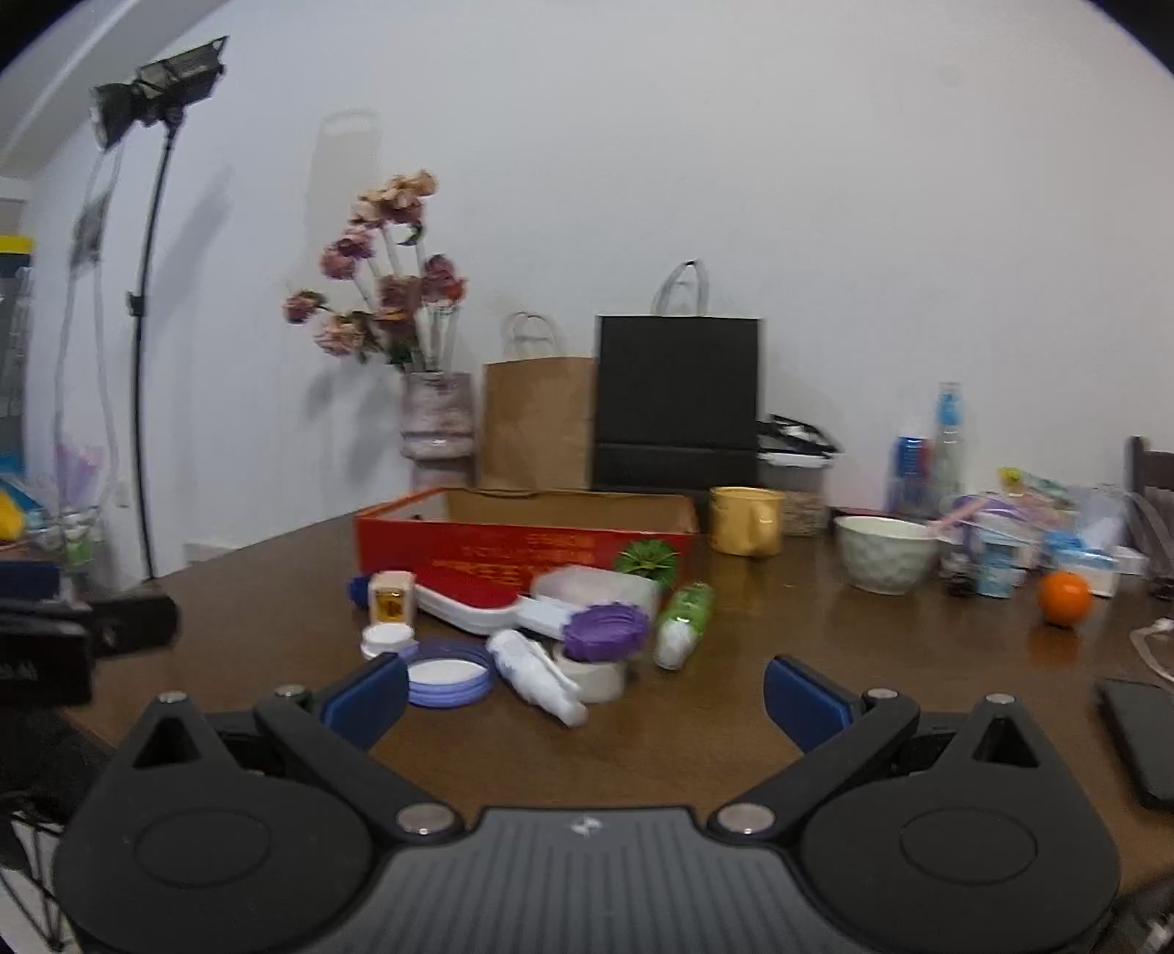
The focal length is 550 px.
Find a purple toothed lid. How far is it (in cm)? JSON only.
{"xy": [601, 634], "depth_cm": 32.8}
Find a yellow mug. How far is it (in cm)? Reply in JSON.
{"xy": [743, 514], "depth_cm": 66.4}
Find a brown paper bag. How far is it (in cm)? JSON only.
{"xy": [540, 402], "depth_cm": 88.3}
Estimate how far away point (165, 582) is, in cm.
48.8
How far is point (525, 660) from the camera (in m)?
0.32
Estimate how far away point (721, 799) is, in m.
0.23
